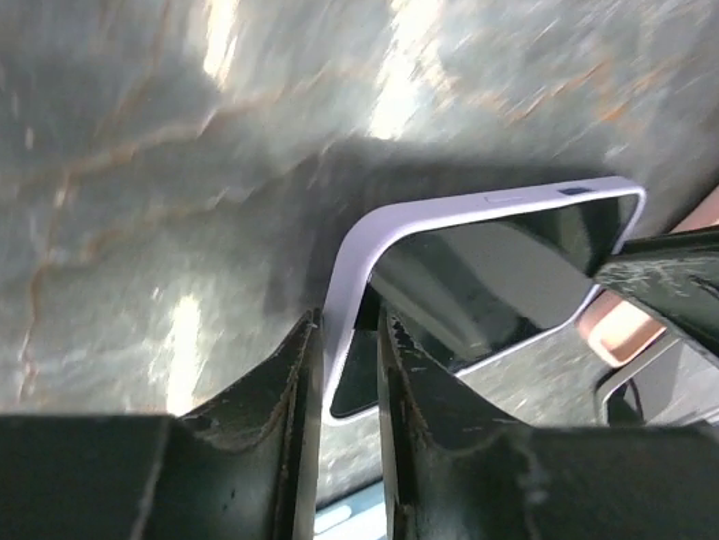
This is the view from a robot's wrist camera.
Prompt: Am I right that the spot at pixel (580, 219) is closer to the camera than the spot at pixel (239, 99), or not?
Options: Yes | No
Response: No

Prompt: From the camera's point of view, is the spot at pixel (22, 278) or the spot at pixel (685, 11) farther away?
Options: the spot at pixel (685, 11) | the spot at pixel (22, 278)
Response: the spot at pixel (685, 11)

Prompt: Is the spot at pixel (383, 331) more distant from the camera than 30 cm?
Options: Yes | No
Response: No

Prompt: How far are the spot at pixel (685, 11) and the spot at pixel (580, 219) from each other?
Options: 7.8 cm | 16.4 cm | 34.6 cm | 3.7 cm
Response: 7.8 cm

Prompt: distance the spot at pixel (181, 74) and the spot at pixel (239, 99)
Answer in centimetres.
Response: 1.4 cm.

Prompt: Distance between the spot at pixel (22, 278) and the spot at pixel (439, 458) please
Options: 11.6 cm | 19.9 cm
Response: 11.6 cm

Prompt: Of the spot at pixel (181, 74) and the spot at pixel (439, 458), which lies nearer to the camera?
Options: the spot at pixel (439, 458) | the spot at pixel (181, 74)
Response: the spot at pixel (439, 458)

